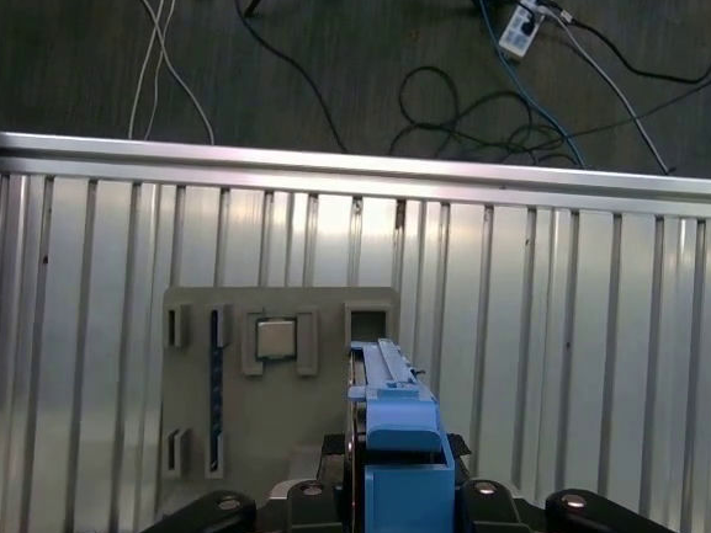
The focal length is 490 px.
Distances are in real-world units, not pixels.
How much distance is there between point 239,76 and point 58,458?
1095mm

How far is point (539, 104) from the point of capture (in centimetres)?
129.9

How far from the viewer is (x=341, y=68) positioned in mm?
1298

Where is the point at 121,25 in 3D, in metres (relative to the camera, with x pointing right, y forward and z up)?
(-0.626, 1.301, 0.646)

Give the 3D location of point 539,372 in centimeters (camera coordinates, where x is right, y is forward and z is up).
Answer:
(16.7, 44.3, -9.7)

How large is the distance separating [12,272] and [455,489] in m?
0.466

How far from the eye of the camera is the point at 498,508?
10.5 centimetres

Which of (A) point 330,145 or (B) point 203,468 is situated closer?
(B) point 203,468

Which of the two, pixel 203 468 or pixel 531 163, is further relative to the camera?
pixel 531 163

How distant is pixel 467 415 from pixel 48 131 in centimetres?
135.1

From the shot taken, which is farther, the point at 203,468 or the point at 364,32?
the point at 364,32

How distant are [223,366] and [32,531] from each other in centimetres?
22.9

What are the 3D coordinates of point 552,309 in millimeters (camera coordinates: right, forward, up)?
(180, 445, -39)

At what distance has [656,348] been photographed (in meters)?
0.446

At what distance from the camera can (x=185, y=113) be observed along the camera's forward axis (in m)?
1.295

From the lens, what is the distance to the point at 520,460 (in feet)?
1.443

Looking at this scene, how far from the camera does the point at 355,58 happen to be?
1298 mm

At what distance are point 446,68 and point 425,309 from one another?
3.418 feet

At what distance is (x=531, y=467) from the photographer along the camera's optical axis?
1.442ft

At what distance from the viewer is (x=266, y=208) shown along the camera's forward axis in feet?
1.472

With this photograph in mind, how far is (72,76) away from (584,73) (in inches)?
54.08
